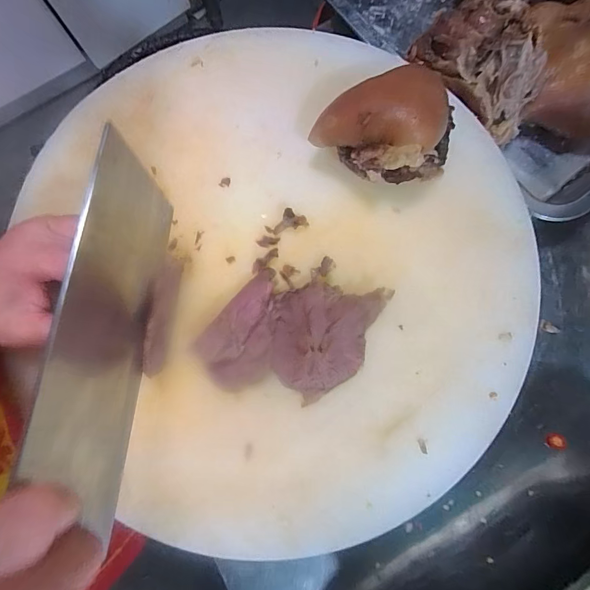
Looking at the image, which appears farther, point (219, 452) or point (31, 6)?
point (31, 6)

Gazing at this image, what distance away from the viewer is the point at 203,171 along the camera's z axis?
0.273 metres

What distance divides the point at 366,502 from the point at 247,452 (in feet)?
0.262

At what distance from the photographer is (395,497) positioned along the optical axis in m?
0.229

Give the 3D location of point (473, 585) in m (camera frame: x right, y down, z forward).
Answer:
(0.135, 0.220, 0.284)

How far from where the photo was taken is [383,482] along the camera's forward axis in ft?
0.756

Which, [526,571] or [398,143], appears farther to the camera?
[526,571]

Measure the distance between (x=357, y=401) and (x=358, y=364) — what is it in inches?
0.95

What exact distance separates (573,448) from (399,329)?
194 millimetres

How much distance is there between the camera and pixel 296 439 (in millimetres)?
236

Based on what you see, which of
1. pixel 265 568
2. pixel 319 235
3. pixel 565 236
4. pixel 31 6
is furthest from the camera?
pixel 31 6

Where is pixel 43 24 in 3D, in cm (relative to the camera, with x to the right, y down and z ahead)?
(-76.5, -82.1, 107.1)

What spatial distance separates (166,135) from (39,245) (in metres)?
0.137

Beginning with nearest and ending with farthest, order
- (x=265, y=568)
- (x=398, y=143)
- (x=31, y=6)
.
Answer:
(x=398, y=143) → (x=265, y=568) → (x=31, y=6)

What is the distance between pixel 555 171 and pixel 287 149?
259mm

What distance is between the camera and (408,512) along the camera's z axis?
228 millimetres

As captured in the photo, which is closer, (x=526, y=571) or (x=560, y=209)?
(x=526, y=571)

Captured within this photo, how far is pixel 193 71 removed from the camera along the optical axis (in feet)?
0.940

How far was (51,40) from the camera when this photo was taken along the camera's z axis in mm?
1114

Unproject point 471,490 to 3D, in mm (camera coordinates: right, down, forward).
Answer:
(142, 157, 300)

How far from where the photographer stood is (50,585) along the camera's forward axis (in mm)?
117

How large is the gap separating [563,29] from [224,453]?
17.77 inches

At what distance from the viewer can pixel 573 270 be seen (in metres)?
0.330
